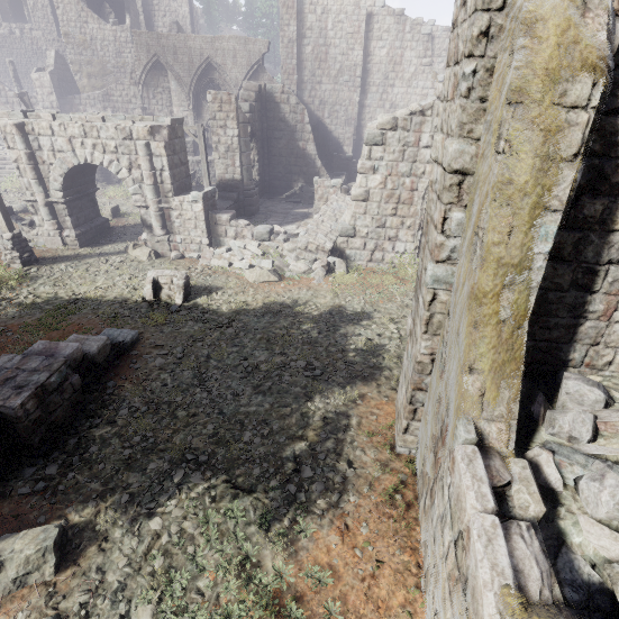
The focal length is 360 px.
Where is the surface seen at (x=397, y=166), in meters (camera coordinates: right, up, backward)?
(3.13, 5.03, -12.74)

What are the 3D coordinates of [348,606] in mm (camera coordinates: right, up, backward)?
(488, -3646, -4272)

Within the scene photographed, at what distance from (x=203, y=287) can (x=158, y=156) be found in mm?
5485

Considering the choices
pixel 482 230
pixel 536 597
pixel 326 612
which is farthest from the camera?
pixel 326 612

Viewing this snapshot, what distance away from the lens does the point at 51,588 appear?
15.0 ft

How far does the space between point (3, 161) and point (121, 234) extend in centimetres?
1387

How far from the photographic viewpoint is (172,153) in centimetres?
1446

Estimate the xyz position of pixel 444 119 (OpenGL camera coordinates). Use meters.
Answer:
(1.74, 2.43, -4.60)

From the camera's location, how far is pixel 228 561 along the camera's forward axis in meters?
4.78

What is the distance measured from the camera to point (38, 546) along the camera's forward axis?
4712 millimetres

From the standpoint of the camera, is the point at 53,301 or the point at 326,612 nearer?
the point at 326,612

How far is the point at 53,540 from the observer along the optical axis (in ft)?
15.7

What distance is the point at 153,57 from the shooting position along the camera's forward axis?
29244 millimetres

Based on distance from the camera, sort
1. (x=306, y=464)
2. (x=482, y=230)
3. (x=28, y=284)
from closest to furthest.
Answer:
(x=482, y=230) → (x=306, y=464) → (x=28, y=284)

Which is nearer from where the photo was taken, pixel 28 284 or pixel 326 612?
pixel 326 612

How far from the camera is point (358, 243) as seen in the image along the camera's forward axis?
1431 centimetres

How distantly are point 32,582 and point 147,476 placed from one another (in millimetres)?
1746

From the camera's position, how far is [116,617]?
166 inches

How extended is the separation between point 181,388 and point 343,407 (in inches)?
140

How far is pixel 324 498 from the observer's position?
5.56m

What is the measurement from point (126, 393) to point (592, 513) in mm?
8054

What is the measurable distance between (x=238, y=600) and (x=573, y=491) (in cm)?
408

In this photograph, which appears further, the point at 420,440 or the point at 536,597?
the point at 420,440
